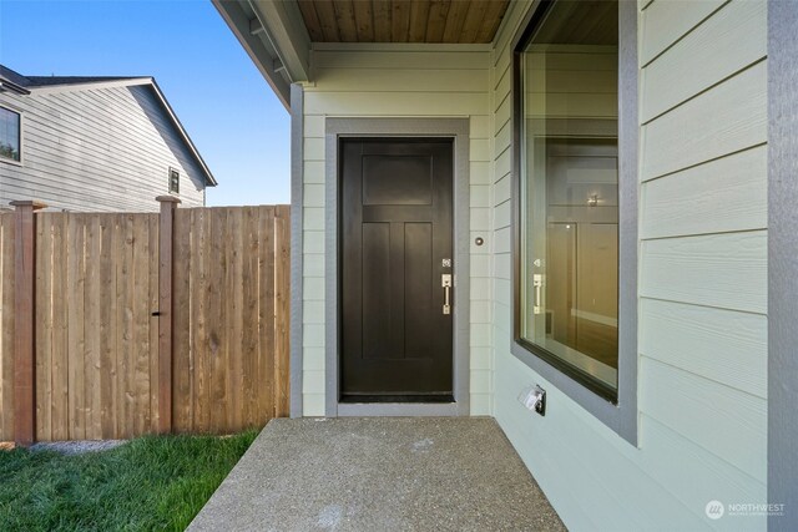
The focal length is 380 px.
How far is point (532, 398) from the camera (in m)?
1.840
